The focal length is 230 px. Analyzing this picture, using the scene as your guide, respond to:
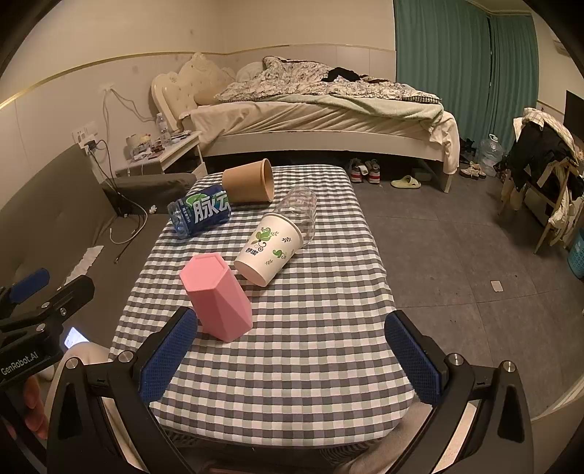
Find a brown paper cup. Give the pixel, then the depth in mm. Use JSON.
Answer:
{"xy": [248, 181], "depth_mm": 404}

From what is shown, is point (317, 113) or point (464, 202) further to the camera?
point (464, 202)

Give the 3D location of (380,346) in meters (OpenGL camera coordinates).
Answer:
(0.103, -0.118, -0.228)

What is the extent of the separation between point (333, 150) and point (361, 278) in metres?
1.26

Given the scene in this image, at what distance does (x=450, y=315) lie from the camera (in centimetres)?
74.3

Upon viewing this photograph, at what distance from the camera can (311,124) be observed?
127.6 cm

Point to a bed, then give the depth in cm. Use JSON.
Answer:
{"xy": [310, 120], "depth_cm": 125.8}

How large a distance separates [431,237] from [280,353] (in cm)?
117.5

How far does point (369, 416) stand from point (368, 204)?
4.286 feet

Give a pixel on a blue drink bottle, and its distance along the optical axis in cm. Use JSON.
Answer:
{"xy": [201, 213], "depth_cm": 37.1}

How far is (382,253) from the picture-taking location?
3.382 feet

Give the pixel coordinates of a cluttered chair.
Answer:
(544, 164)

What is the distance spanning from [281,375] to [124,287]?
0.63m

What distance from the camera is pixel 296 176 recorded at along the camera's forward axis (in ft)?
1.75

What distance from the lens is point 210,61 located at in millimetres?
1640

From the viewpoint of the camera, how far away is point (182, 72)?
1.28 m

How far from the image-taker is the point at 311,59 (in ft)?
6.65

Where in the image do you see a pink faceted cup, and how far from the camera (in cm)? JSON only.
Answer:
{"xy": [217, 297], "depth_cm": 20.1}

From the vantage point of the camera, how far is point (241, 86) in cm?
135.5

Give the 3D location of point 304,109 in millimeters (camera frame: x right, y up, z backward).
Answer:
(80, 839, -1216)

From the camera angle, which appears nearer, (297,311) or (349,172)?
(297,311)

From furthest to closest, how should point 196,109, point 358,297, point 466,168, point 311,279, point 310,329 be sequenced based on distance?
point 466,168 > point 196,109 > point 311,279 > point 358,297 > point 310,329

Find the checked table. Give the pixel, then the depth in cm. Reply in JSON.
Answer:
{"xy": [299, 346], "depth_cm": 23.9}
